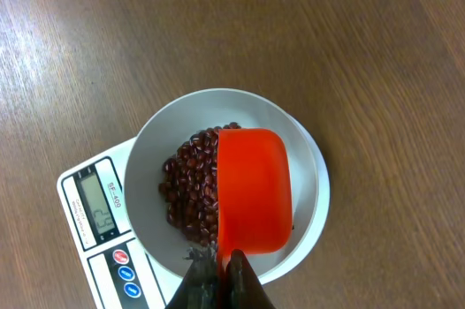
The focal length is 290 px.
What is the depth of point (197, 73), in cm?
27.7
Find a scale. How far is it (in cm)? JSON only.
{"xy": [133, 285], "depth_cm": 23.8}
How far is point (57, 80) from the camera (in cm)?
29.1
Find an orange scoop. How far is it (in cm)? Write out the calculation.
Position in the image: (252, 179)
Edge pixels: (253, 129), (255, 253)
Span in the image = √((255 - 253)² + (253 - 129)²) = 124 px
True span ≈ 5.3 cm
Depth = focal length × true span / span in the image = 290 × 5.3 / 124 = 12.4 cm
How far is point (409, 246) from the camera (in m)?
0.24
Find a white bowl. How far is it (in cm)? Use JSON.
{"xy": [207, 109], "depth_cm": 20.0}
